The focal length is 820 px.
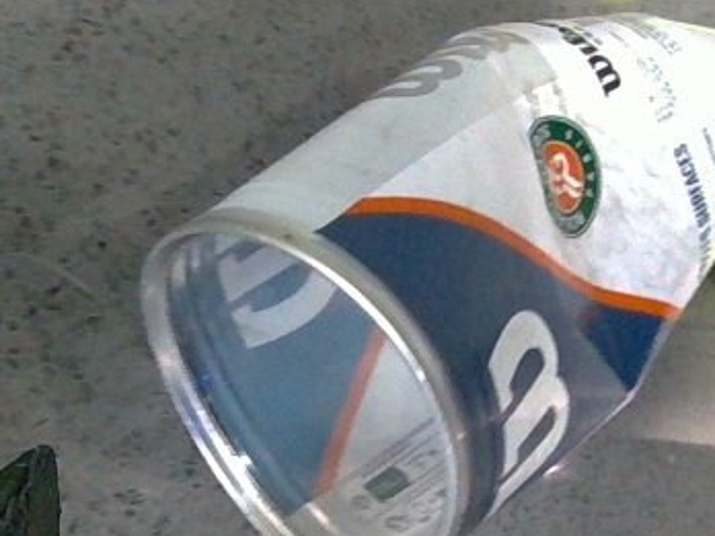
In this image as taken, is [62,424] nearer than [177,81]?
Yes

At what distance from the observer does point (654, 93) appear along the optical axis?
199 mm

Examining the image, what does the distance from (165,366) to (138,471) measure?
23 millimetres

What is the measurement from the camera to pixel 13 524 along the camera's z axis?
0.271ft

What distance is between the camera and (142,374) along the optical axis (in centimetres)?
16.5

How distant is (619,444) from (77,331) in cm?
23.6

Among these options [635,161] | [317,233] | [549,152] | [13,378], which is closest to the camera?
[317,233]

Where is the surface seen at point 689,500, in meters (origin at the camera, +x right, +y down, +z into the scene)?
(0.149, 0.105, 0.371)

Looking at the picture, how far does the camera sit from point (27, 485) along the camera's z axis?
0.087 meters

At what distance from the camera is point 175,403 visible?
163 mm

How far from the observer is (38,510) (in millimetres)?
91

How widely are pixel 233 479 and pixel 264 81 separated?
0.304ft

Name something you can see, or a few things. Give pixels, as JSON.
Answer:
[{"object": "can", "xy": [518, 280]}]

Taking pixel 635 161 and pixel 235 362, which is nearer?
pixel 235 362

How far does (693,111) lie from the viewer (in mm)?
209

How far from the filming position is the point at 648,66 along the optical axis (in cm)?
20.1

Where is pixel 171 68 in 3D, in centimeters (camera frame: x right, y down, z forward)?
(-4.0, -4.2, 17.5)
